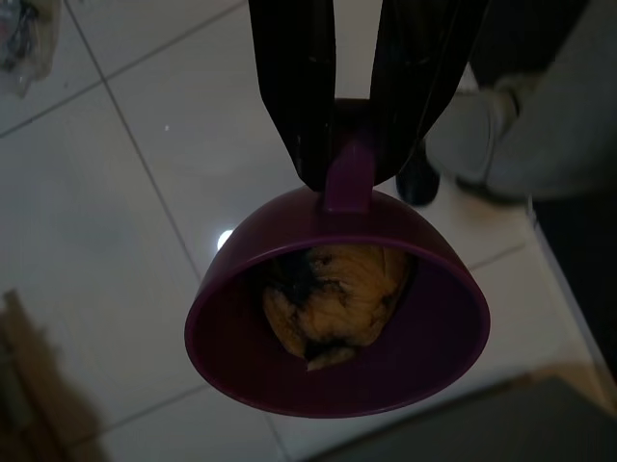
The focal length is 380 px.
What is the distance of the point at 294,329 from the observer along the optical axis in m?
0.14

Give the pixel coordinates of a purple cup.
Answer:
(434, 327)

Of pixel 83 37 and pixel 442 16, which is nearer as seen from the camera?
pixel 442 16

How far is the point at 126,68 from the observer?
641 mm

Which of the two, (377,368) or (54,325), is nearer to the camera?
(377,368)

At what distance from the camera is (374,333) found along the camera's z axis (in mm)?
133

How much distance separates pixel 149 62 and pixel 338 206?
671 mm

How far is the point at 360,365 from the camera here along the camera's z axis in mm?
158

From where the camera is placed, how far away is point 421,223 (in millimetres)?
102

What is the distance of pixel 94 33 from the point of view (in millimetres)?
640

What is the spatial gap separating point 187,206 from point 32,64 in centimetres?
35.2

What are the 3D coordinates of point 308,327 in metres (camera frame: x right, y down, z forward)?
(0.000, 0.033, 0.135)

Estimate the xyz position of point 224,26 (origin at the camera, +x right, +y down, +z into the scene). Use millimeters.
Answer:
(-135, -340, 625)

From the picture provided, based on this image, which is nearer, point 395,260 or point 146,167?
point 395,260

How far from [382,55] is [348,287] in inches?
2.81

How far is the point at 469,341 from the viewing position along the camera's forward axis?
0.13 metres

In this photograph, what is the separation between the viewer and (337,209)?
0.09 m
